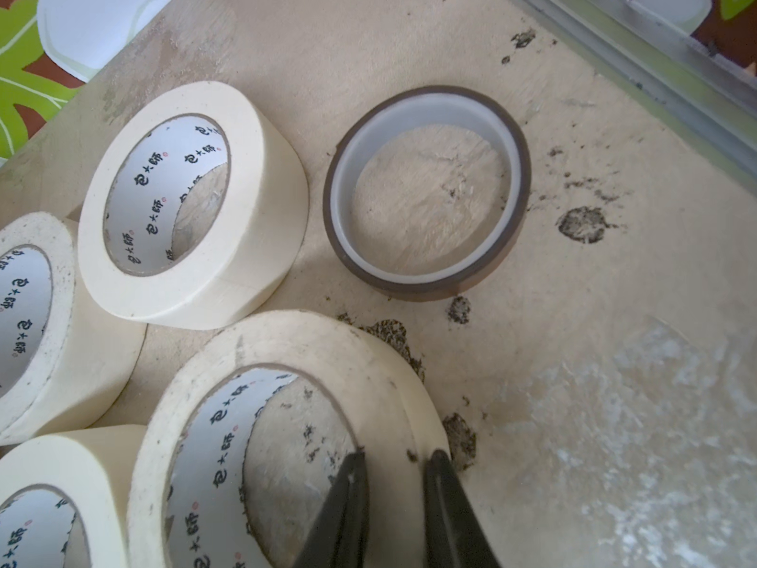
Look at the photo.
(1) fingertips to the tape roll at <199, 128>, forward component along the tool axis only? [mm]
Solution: 127 mm
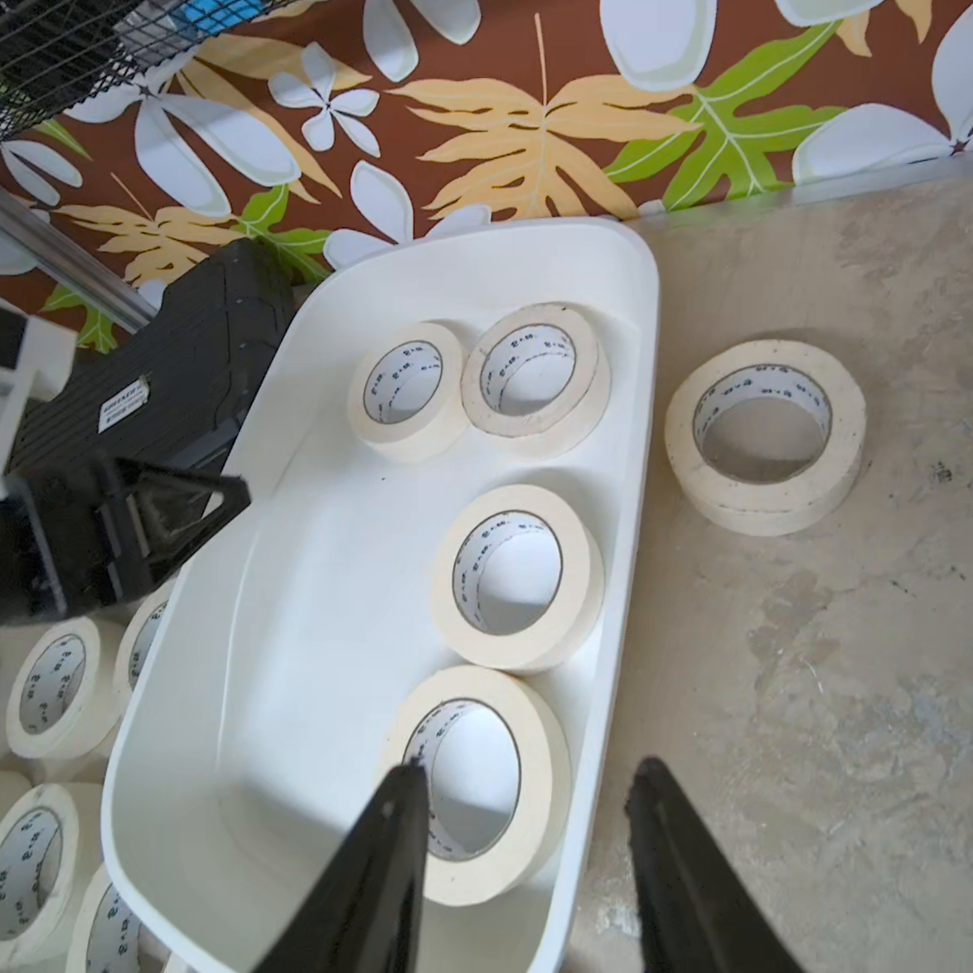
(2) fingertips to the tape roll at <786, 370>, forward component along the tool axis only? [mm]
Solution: 290 mm
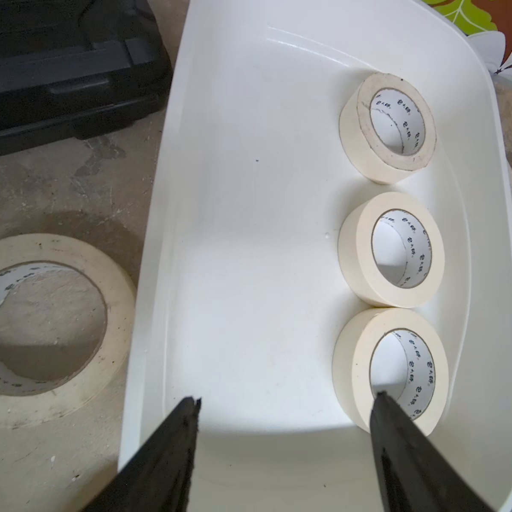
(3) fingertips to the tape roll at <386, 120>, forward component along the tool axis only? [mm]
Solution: 348 mm
